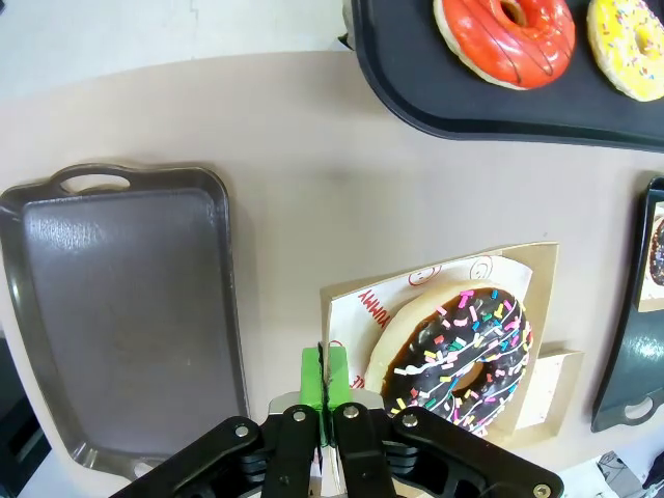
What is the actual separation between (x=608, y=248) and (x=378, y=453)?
45.1 centimetres

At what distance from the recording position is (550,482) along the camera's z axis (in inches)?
2.52

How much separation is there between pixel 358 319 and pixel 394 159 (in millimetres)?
227

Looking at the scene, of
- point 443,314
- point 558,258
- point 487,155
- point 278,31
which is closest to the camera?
point 443,314

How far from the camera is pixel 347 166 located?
34.0 centimetres

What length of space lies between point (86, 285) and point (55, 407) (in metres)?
0.197

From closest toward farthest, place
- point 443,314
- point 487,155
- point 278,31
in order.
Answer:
1. point 443,314
2. point 278,31
3. point 487,155

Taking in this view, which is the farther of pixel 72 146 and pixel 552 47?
pixel 72 146

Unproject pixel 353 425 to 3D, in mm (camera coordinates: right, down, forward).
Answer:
(6, 47, 94)

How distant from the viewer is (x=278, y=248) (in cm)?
35.4

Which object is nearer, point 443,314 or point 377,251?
point 443,314

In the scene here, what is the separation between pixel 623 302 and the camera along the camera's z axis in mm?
402

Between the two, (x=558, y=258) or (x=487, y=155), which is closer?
(x=487, y=155)

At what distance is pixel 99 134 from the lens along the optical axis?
1.033 ft

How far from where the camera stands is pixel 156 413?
0.390 meters

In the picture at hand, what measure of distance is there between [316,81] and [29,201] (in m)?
0.338

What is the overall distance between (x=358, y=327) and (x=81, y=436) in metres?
0.492

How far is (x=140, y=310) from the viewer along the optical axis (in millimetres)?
358

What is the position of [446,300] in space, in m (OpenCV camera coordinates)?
(0.048, 0.019, 0.151)

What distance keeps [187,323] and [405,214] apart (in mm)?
245

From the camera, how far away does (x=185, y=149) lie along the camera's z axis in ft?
1.069

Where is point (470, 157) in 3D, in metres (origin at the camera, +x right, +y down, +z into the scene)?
(0.137, -0.095, 0.344)

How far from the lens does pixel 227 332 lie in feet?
1.210
